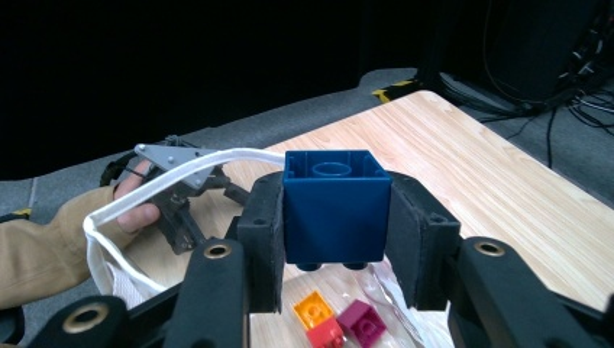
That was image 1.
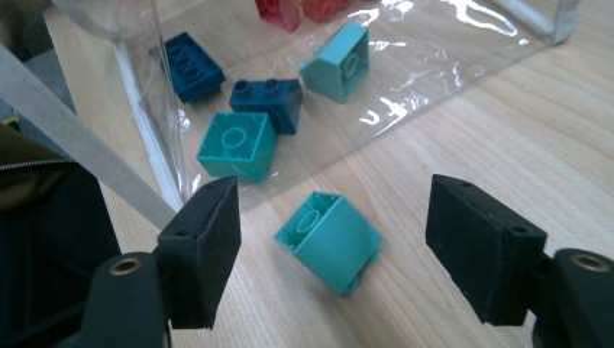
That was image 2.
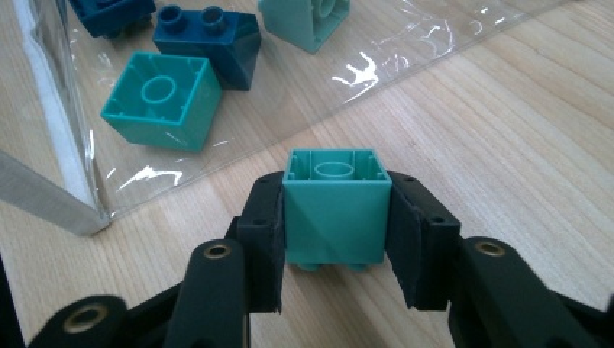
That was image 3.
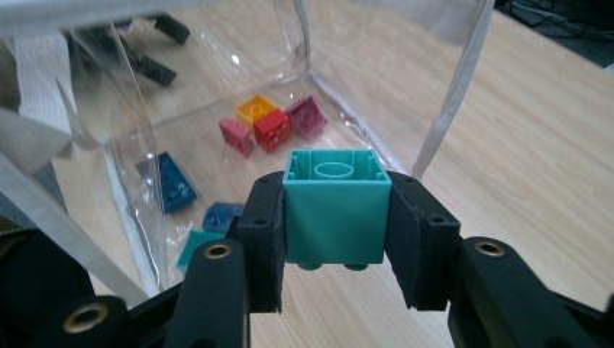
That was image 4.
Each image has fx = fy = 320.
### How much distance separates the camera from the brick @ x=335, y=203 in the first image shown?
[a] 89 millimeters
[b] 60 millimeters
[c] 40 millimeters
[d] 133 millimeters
a

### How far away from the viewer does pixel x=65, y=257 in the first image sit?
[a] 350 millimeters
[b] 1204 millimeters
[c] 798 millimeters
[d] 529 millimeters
a

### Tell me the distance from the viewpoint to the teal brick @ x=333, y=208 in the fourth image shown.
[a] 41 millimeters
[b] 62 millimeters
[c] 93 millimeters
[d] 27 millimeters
c

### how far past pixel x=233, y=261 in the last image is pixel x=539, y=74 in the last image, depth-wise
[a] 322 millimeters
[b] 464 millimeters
a

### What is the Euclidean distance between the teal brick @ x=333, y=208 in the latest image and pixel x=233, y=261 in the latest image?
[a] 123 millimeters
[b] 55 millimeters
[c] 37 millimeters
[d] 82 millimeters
c

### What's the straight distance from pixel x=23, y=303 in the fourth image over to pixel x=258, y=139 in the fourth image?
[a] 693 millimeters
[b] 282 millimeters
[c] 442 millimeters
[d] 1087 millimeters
b

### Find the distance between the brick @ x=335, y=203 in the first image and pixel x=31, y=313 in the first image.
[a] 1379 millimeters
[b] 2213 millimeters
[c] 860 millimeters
a

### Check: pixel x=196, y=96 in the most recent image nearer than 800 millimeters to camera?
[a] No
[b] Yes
b

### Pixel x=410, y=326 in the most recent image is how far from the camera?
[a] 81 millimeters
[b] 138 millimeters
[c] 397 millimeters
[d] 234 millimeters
d

